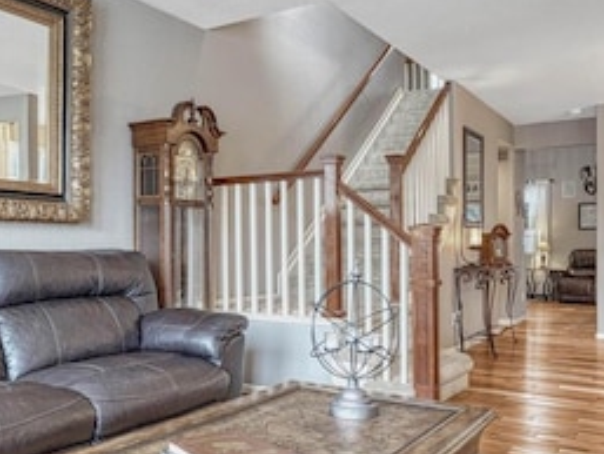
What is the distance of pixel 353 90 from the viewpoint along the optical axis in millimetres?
7066

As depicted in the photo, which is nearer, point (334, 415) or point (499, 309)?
point (334, 415)

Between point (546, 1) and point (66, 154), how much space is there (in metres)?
3.03

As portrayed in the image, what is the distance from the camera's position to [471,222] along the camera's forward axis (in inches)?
280

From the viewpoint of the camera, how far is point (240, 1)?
410cm

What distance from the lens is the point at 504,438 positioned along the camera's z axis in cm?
336

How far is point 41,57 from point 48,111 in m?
0.28

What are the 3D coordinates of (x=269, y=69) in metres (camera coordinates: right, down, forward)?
(-0.32, -1.37, 5.80)

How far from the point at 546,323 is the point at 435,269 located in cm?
500

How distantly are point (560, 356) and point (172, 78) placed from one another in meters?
4.08

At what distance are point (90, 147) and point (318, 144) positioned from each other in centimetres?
322

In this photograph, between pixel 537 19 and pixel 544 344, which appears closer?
pixel 537 19

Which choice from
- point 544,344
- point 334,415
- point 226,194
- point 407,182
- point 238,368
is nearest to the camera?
point 334,415

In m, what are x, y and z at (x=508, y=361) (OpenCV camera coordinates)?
(1.72, 1.15, 5.65)

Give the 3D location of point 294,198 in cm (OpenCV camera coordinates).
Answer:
(-6, -17, 413)

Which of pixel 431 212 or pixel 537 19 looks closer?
pixel 537 19

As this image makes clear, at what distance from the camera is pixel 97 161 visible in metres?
3.70

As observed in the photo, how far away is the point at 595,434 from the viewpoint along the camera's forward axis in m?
3.48

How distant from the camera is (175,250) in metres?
3.92

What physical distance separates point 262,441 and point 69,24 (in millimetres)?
2819

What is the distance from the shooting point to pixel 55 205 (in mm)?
3381

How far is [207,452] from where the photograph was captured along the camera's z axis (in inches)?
53.8

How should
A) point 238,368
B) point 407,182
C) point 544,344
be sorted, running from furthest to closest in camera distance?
point 544,344, point 407,182, point 238,368
